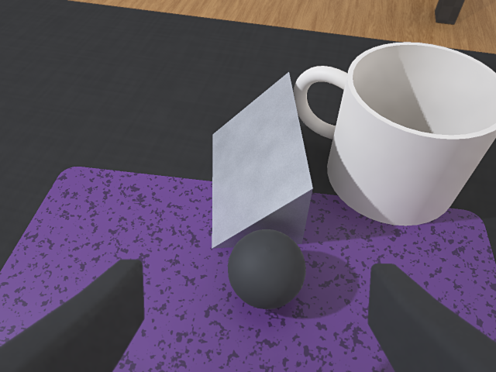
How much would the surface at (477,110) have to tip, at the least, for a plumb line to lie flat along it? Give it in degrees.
0
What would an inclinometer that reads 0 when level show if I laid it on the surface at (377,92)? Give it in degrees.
90
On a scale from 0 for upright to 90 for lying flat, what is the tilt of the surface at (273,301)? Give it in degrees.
8
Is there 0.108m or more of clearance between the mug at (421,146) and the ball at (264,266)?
No
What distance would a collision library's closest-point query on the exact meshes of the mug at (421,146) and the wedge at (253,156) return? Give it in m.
0.003
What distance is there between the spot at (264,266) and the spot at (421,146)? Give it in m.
0.103
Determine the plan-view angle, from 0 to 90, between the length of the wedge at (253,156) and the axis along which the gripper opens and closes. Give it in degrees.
86
